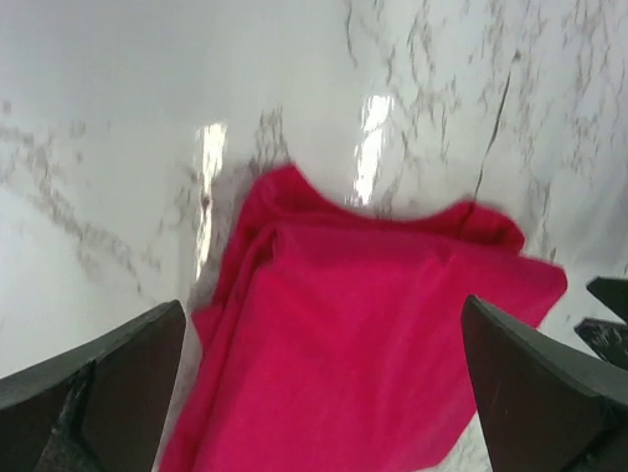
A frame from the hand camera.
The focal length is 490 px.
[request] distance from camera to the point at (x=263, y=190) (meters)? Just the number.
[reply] 0.238
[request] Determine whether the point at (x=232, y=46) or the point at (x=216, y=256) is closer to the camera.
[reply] point at (x=232, y=46)
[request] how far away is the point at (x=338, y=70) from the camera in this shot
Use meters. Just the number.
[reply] 0.242
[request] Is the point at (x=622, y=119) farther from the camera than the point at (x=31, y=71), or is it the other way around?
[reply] point at (x=622, y=119)
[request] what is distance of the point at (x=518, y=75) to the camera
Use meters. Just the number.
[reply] 0.296
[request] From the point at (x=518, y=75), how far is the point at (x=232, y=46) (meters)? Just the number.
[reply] 0.181
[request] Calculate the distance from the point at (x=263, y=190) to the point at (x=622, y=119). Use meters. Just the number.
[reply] 0.295
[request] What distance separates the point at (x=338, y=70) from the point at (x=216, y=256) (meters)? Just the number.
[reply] 0.113
